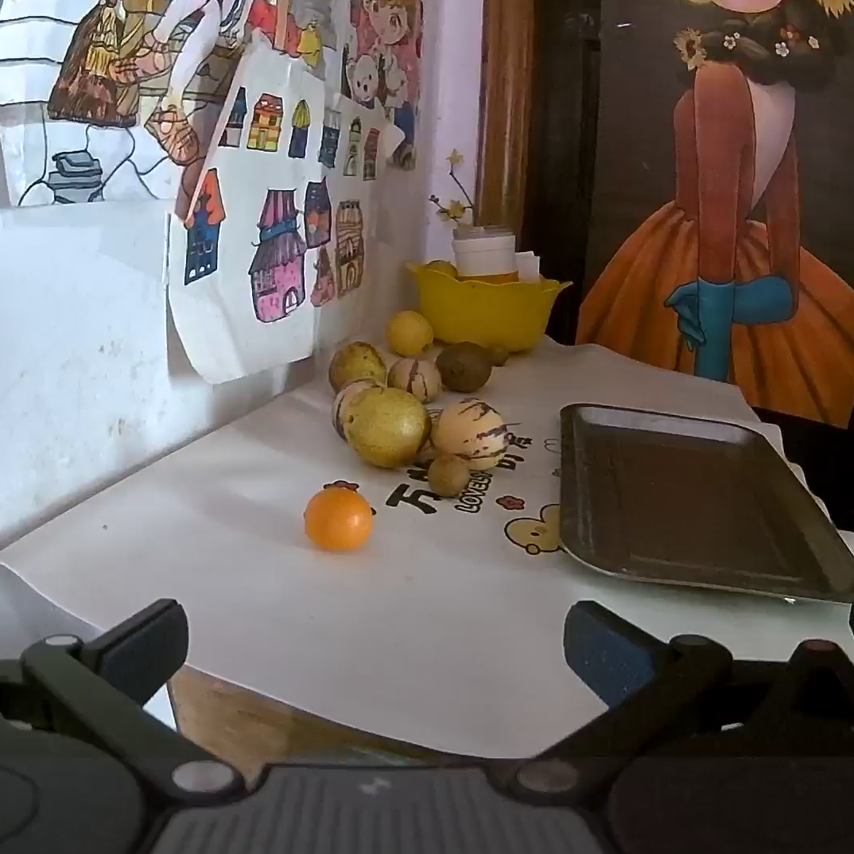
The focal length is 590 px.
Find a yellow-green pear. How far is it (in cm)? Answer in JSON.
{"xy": [389, 428], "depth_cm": 38.3}
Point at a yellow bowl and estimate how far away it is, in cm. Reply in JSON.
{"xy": [483, 309], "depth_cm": 68.7}
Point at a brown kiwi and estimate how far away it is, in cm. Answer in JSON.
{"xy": [464, 366], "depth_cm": 56.5}
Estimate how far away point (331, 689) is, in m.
0.217
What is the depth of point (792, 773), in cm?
5.0
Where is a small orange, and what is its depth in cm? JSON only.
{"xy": [337, 520], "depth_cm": 29.4}
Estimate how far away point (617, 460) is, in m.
0.449
